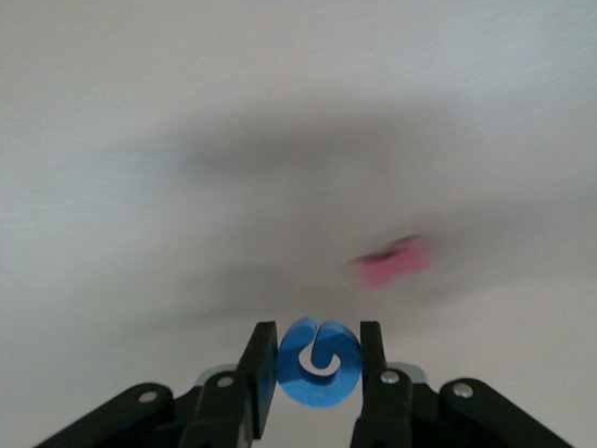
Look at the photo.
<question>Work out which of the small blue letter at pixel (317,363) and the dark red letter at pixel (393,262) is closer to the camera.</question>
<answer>Going with the small blue letter.</answer>
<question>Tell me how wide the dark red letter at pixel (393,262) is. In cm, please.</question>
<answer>1.6 cm or so.</answer>
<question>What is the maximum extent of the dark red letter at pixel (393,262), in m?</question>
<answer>That's around 0.037 m.</answer>
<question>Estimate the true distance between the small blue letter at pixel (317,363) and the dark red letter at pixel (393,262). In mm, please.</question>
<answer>~72 mm</answer>
